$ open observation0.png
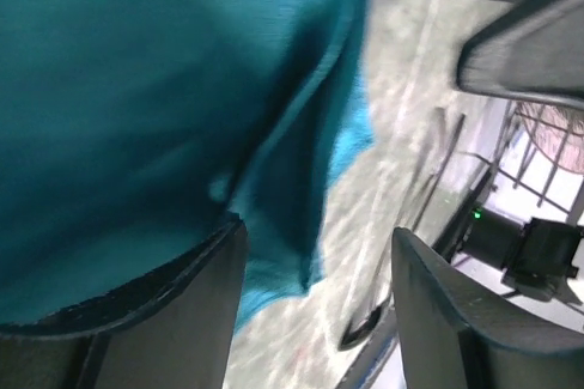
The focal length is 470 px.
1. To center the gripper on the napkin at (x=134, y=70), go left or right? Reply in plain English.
Left, as far as I can tell.
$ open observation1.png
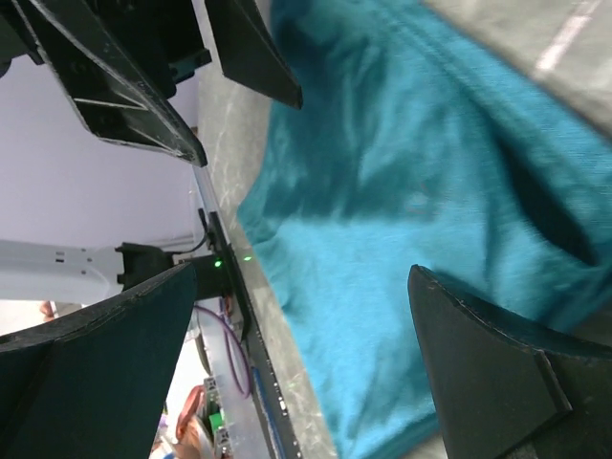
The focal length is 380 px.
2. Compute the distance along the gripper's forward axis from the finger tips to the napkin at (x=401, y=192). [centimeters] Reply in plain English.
The napkin at (x=401, y=192): 3.6 centimetres.
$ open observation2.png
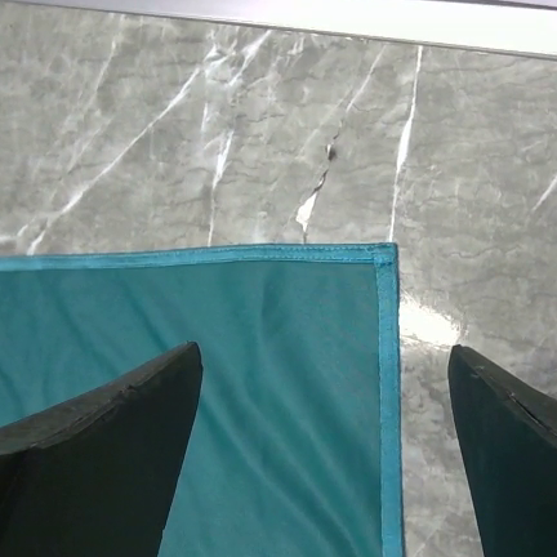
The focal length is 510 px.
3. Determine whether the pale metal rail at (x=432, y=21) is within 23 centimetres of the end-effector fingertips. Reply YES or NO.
YES
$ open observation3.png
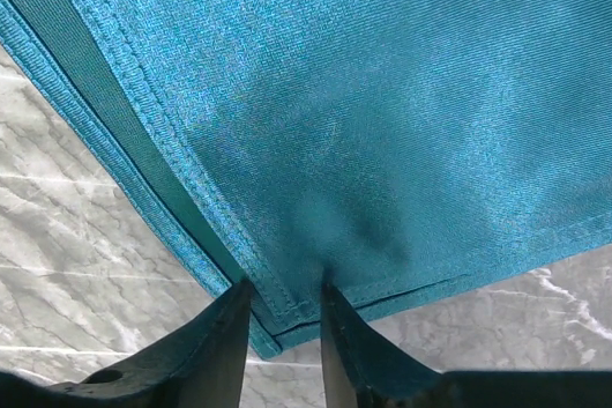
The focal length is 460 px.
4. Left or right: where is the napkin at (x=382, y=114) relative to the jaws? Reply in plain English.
Looks like right.
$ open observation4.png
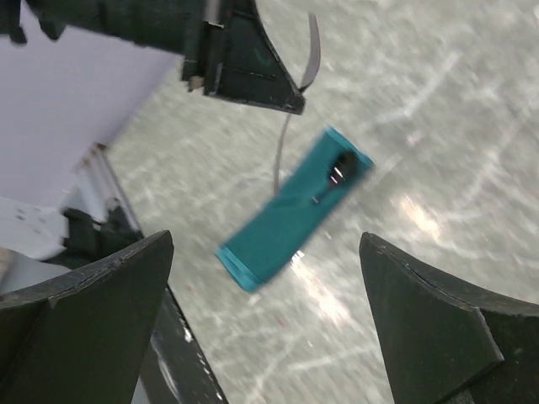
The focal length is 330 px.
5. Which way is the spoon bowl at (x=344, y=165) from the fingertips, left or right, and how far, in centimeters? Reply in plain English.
Around 9.1 centimetres to the right.
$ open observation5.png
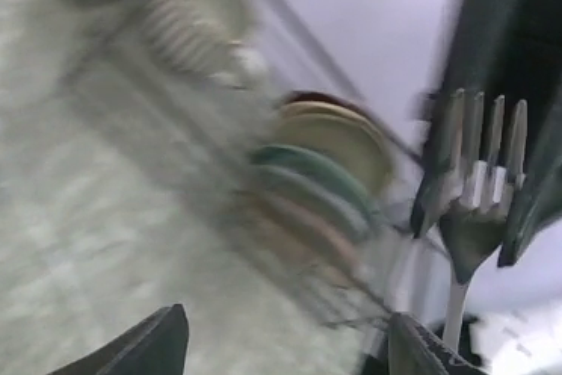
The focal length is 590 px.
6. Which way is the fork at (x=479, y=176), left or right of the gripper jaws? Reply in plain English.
Pretty sure it's right.
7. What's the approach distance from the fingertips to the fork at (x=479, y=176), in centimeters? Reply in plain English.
Still 5.5 centimetres.
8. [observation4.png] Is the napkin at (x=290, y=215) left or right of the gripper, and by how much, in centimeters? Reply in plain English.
That's 2.3 centimetres to the right.
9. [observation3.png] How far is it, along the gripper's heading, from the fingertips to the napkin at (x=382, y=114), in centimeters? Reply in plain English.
About 1.7 centimetres.
